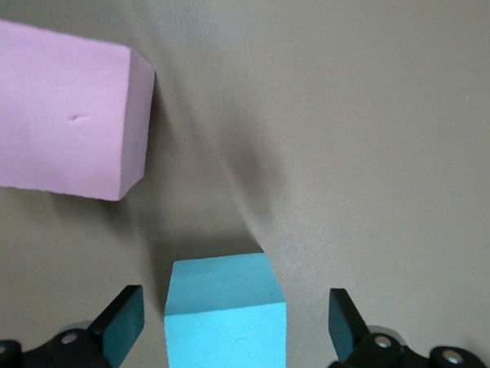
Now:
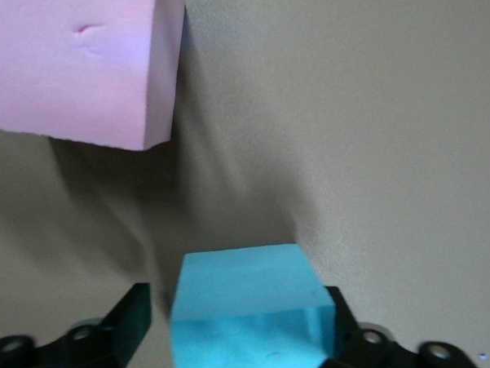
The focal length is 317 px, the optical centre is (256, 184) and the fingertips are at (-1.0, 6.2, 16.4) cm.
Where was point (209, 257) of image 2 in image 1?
[193, 264]
